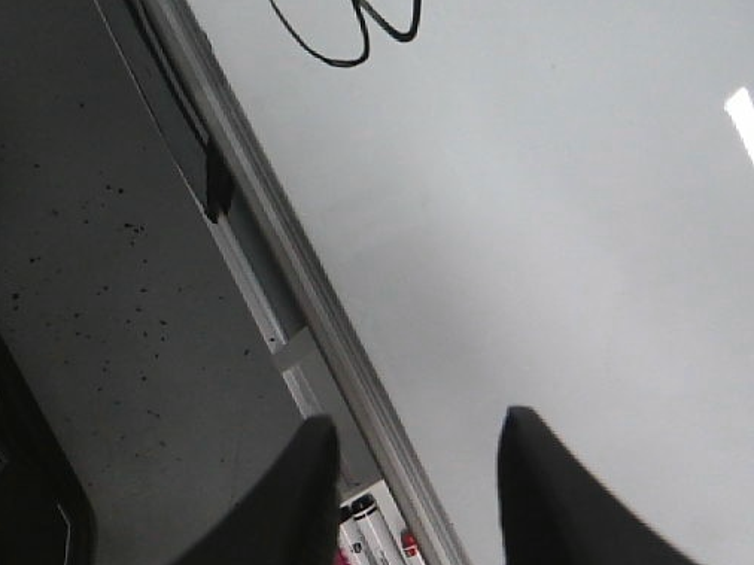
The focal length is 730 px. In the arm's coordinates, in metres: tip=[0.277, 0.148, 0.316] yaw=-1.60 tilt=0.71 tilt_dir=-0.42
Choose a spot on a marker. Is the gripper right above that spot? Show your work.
Marker: at (373, 528)
Where the gripper would land: (205, 492)
Error right in the image ≈ 0.078 m
Error up in the image ≈ -0.026 m
Image right, in the arm's axes = (cos(yaw), sin(yaw)) = (cos(-1.60), sin(-1.60)) = (-0.029, -1.000)
Image up, in the arm's axes = (-sin(yaw), cos(yaw)) = (1.000, -0.029)
Move = error right × image right + error up × image up = 0.078 × (-0.029, -1.000) + (-0.026) × (1.000, -0.029) = (-0.028, -0.077) m
New position = tip + move = (0.277, 0.148) + (-0.028, -0.077) = (0.249, 0.071) m
Length of the move = √((-0.028)² + (-0.077)²) = 0.082 m
Lined up (within 0.02 m)? 0.082 ≥ 0.02, so no
